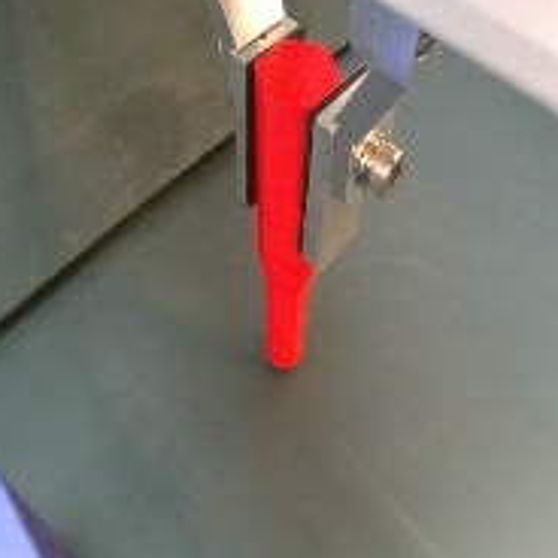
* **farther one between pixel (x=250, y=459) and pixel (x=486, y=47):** pixel (x=250, y=459)
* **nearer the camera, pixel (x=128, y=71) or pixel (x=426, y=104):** pixel (x=128, y=71)
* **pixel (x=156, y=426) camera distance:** 19 cm
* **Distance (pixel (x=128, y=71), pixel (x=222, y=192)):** 6 cm
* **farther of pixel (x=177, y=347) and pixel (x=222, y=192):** pixel (x=222, y=192)
